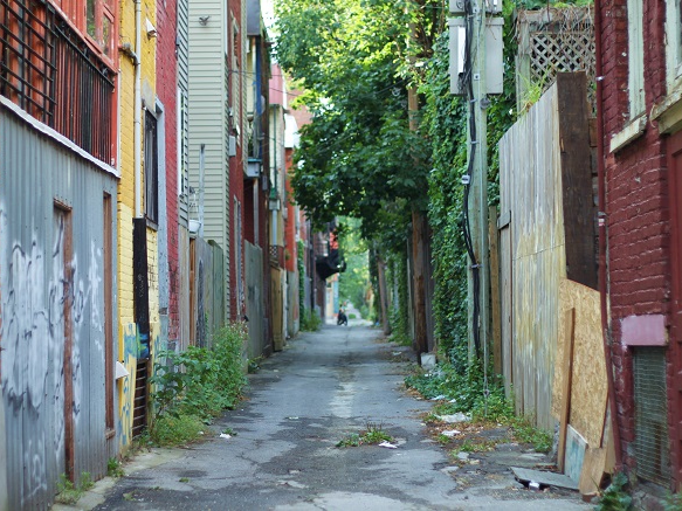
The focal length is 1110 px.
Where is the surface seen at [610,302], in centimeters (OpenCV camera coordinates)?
(206, 36, 850)

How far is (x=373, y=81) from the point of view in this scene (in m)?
27.6

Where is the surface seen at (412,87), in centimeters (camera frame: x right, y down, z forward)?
(161, -381, 2501)

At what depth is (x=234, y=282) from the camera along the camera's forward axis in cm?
2335

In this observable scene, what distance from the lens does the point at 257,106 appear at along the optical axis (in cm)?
3003

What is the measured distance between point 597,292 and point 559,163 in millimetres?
1917

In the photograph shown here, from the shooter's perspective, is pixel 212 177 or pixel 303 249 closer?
pixel 212 177

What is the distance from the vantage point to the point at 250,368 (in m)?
23.4

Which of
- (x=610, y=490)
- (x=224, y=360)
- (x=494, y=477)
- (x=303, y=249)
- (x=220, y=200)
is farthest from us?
(x=303, y=249)

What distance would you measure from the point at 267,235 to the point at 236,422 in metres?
19.0

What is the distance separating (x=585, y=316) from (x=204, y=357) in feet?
21.8

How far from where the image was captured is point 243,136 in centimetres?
2632

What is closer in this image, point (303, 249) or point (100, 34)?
point (100, 34)

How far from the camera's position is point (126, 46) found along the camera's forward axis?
11261 mm

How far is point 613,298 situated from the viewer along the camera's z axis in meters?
8.39

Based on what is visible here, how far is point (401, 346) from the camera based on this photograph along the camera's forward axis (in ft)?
110

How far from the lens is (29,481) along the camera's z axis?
7191 mm

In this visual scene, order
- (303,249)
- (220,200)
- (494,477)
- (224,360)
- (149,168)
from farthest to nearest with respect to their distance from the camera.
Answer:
1. (303,249)
2. (220,200)
3. (224,360)
4. (149,168)
5. (494,477)

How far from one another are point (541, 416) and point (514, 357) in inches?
81.4

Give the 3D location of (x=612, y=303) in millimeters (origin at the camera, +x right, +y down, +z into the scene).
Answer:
(2062, 364, 8418)

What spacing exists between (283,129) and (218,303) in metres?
27.1

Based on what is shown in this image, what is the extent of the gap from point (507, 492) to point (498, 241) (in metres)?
6.83

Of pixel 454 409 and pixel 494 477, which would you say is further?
pixel 454 409
